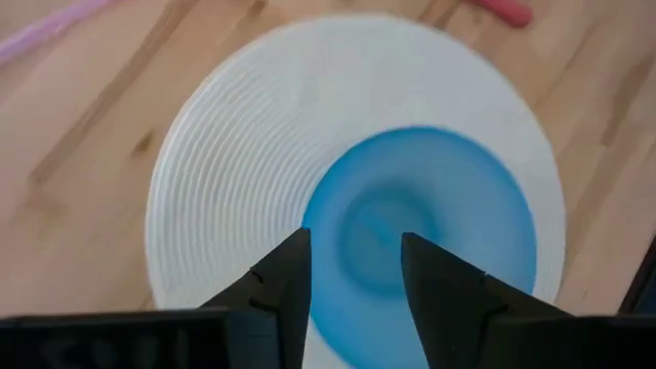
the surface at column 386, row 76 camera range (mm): 291
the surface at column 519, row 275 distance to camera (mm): 237
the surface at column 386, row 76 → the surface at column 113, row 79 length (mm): 219
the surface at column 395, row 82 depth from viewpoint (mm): 292
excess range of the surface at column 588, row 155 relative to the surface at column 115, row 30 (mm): 79
